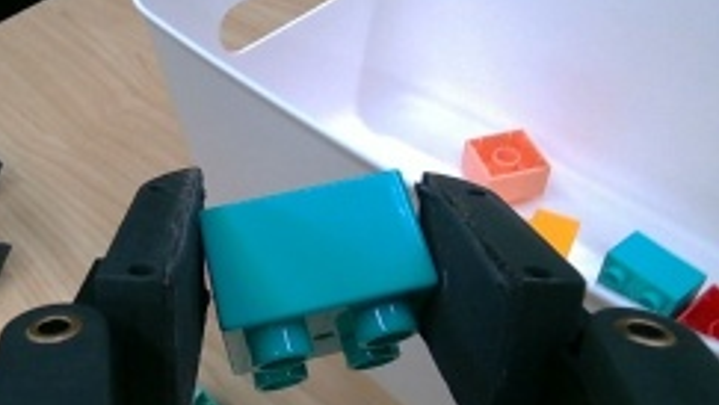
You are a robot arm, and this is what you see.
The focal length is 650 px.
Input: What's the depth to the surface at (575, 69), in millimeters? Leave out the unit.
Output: 330
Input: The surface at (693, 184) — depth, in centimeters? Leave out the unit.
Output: 31.8
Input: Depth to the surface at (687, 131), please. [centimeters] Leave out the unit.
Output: 30.6
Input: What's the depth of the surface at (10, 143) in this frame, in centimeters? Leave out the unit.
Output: 41.0
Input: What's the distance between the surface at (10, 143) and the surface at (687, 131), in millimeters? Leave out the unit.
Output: 394
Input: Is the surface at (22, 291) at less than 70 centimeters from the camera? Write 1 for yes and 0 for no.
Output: 1
